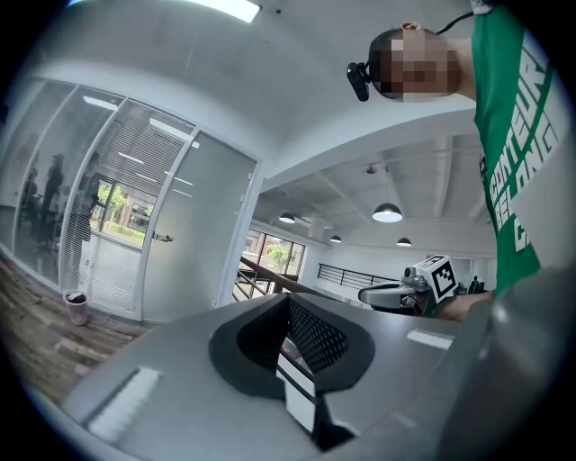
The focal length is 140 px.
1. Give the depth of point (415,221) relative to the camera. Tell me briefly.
Looking through the camera, point (415,221) is about 432.6 centimeters away.
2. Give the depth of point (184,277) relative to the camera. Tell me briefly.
Looking through the camera, point (184,277) is about 124.4 centimeters away.
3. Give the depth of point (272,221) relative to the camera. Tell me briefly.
Looking through the camera, point (272,221) is about 504.9 centimeters away.
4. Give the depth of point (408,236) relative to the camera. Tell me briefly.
Looking through the camera, point (408,236) is about 443.2 centimeters away.
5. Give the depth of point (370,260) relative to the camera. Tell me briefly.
Looking through the camera, point (370,260) is about 549.7 centimeters away.
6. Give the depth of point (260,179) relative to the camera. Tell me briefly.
Looking through the camera, point (260,179) is about 176.8 centimeters away.
